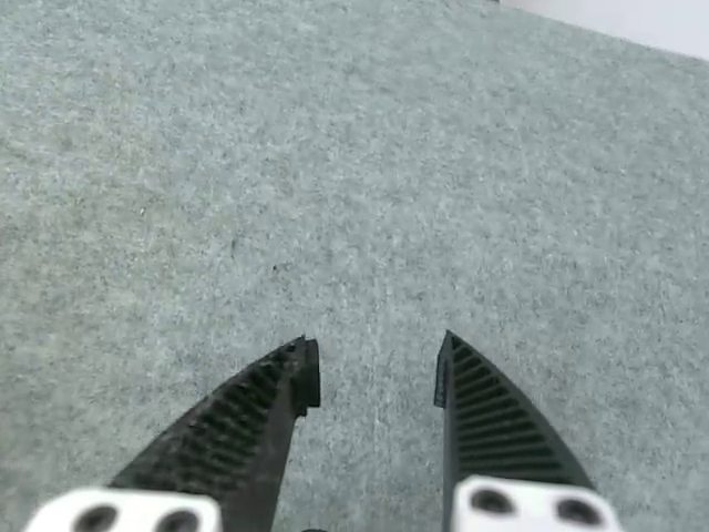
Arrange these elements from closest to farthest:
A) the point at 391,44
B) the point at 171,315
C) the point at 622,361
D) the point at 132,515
the point at 132,515 → the point at 171,315 → the point at 622,361 → the point at 391,44

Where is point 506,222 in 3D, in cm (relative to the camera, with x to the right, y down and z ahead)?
(11.5, -2.7, 36.4)

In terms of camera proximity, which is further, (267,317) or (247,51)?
(247,51)

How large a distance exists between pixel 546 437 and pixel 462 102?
354 millimetres

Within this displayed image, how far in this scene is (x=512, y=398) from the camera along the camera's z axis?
0.347 feet

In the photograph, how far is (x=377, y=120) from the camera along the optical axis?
37.8 centimetres

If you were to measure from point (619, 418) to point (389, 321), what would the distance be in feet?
0.515

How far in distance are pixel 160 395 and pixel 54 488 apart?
61 millimetres

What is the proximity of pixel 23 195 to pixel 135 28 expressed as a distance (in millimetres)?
153

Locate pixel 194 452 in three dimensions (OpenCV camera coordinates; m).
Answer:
(-0.027, 0.034, 0.090)

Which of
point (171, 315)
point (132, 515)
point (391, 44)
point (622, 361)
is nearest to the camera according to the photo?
point (132, 515)

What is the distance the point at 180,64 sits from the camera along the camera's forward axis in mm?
362

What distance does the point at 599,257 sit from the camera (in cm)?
36.9

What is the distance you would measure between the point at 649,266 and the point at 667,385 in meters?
0.089

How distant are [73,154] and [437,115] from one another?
0.842 ft

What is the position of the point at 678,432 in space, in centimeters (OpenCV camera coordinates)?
(21.1, 11.0, 32.1)

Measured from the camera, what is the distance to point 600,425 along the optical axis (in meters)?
0.311

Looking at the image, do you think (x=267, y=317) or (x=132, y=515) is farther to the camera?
(x=267, y=317)

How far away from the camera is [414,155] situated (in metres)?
0.372

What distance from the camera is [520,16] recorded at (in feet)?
1.540

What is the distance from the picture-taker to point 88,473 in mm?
242

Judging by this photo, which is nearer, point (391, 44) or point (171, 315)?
point (171, 315)

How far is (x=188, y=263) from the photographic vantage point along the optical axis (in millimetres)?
299
